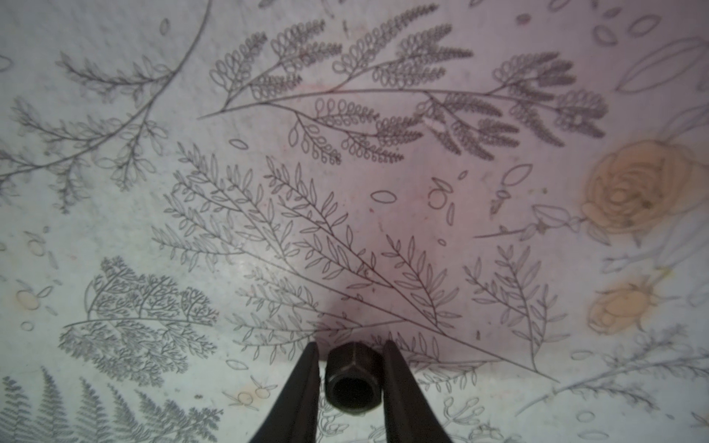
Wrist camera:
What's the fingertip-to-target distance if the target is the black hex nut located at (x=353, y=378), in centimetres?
0.7cm

